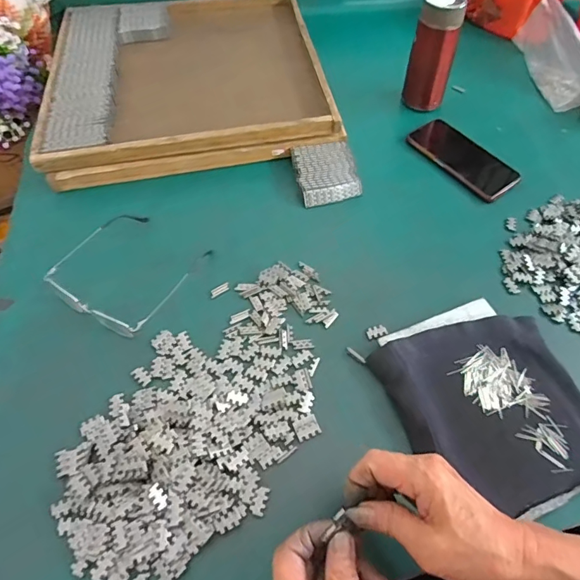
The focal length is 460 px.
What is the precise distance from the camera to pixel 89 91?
64.9cm

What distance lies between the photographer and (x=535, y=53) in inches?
28.79

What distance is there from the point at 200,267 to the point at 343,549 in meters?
0.328

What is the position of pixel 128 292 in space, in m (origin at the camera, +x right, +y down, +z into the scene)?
(-0.179, 0.002, 0.526)

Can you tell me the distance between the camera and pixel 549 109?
0.686m

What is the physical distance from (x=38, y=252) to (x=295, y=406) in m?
0.358

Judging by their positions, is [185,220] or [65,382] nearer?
[65,382]

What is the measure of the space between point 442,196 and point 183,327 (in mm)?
368

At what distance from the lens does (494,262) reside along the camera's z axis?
1.772ft

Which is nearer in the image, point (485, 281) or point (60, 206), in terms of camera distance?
point (485, 281)

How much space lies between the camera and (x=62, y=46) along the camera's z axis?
28.21 inches

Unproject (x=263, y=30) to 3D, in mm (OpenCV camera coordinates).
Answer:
(-46, -456, 775)

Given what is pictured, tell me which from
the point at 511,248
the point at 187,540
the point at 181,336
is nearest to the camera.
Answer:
the point at 187,540

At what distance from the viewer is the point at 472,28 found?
0.810 m

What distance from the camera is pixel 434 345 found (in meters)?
0.469

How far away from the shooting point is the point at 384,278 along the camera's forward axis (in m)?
0.532

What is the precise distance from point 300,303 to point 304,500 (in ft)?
0.639

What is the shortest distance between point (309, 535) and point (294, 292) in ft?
0.817

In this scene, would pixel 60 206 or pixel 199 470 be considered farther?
pixel 60 206

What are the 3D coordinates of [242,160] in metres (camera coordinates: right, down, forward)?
(-0.065, -0.178, 0.622)

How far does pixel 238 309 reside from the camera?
1.677ft

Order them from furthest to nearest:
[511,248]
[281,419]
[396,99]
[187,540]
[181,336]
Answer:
[396,99]
[511,248]
[181,336]
[281,419]
[187,540]

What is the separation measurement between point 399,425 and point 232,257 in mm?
266
